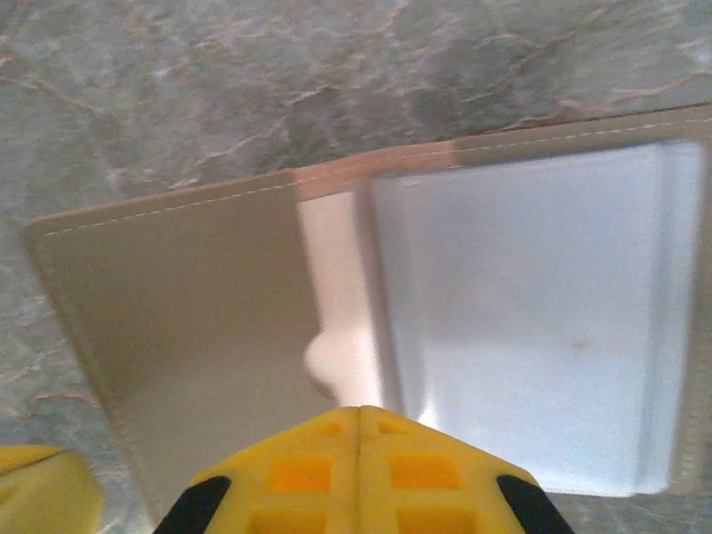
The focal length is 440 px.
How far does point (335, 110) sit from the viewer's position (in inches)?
4.42

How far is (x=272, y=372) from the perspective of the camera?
0.473 ft

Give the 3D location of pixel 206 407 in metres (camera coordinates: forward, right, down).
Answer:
(0.167, -0.059, 0.056)

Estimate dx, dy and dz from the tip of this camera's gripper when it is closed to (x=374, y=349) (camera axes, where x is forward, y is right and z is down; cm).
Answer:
(3.5, 0.4, -1.0)

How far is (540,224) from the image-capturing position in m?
0.107

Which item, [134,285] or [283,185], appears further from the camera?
[134,285]

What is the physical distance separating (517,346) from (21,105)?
17.0 cm

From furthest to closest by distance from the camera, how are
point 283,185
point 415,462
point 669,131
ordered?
point 283,185, point 669,131, point 415,462

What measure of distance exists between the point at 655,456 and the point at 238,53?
161 mm

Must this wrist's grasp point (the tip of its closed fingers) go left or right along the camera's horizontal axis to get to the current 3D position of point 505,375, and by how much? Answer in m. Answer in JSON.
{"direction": "right", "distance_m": 0.040}

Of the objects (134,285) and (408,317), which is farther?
(134,285)

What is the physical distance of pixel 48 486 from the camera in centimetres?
7.9

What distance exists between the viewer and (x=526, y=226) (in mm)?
108

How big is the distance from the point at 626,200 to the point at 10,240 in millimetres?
206

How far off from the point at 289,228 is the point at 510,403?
8.0 centimetres

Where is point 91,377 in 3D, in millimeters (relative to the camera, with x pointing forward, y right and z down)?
(181, -113, 48)

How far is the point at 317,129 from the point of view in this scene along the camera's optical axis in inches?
4.54

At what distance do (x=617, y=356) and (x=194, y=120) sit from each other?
13.4 centimetres

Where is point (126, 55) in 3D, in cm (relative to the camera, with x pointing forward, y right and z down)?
(12.3, -6.7, -5.9)

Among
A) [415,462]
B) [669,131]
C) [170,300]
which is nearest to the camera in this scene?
[415,462]

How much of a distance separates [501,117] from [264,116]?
0.202 feet

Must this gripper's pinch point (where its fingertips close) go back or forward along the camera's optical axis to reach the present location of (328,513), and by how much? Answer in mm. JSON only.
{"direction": "back", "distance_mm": 37}

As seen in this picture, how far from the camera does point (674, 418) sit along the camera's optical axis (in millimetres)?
117

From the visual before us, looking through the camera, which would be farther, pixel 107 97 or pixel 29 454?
pixel 107 97

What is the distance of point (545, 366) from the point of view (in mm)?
119

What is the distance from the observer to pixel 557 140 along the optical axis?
100 mm

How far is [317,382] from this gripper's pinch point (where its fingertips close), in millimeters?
47
